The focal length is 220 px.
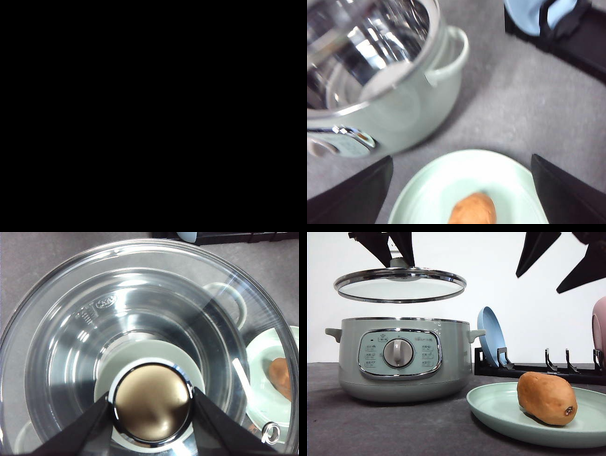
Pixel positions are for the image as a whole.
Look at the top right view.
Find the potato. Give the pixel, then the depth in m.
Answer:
[472,216], 0.225 m

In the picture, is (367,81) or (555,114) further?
(367,81)

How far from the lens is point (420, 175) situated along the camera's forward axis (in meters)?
0.292

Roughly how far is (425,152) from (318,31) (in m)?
0.246

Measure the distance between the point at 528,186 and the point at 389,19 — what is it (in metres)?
0.320

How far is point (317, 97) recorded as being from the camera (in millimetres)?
344

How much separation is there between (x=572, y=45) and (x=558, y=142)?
0.562ft

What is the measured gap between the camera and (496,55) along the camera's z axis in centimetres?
39.6

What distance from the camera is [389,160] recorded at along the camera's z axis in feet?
0.392

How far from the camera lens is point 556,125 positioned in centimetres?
31.2

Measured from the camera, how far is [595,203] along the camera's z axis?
7.6 centimetres

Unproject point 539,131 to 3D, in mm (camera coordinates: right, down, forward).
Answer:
(116, 27, 312)

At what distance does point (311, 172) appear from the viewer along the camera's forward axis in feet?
1.179

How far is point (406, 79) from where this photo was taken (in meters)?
0.231

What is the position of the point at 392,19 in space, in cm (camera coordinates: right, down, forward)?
(-10.2, -14.7, 36.1)

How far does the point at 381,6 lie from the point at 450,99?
0.185 metres

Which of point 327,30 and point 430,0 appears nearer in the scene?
point 430,0

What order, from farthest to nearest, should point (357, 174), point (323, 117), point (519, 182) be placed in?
point (519, 182), point (323, 117), point (357, 174)
